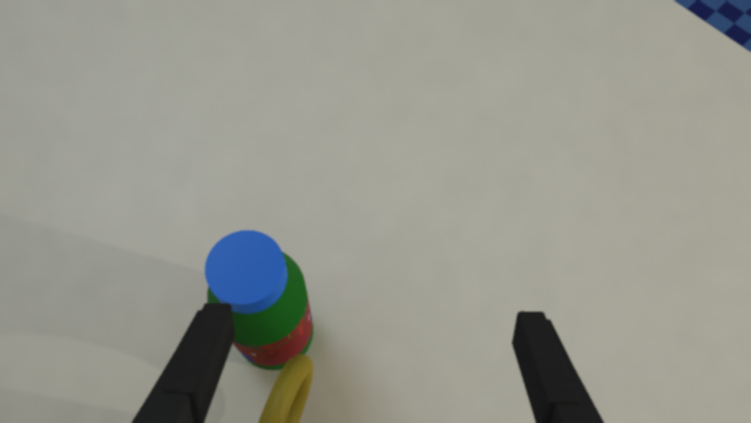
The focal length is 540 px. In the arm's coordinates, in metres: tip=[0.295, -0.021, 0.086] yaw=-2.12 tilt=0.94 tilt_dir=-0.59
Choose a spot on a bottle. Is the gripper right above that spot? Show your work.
Bottle: at (261, 297)
Where the gripper would land if it went straight down: (355, 401)
Gap right in the picture ~ -0.039 m
Gap up in the picture ~ 0.024 m
Picture right, in the arm's axes = (cos(yaw), sin(yaw)) = (cos(-2.12), sin(-2.12)) = (-0.522, -0.853)
Picture up, in the arm's axes = (-sin(yaw), cos(yaw)) = (0.853, -0.522)
Move = gap right * picture right + gap up * picture up = -0.039 * (-0.522, -0.853) + 0.024 * (0.853, -0.522) = (0.041, 0.021) m
Target = tip + move = (0.295, -0.021) + (0.041, 0.021) = (0.336, 0.000) m
Distance to move = sqrt(0.041**2 + 0.021**2) = 0.046 m
Lined up (within 0.02 m)? 0.046 >= 0.02, so no
